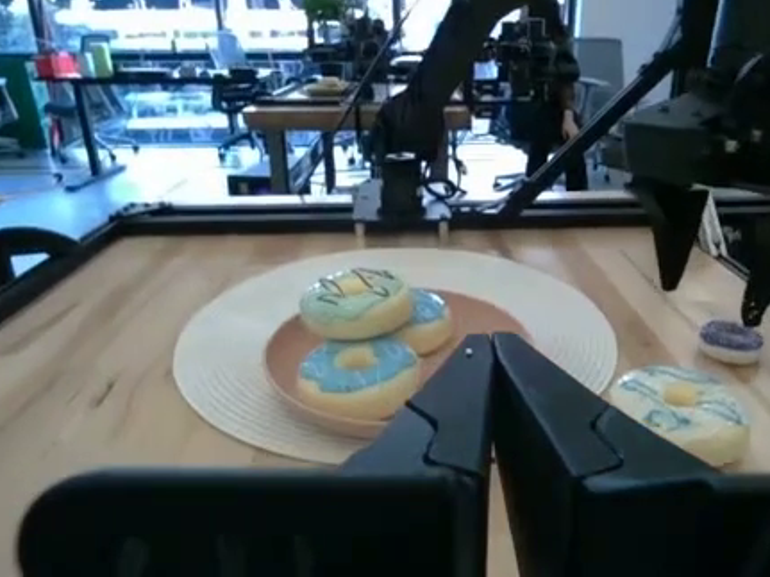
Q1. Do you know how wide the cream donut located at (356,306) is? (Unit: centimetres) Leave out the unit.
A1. 7.9

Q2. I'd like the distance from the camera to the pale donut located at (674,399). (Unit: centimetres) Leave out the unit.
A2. 36.6

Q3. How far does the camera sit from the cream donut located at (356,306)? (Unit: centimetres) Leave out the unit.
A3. 40.3

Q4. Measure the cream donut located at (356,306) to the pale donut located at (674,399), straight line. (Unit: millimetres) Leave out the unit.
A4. 218

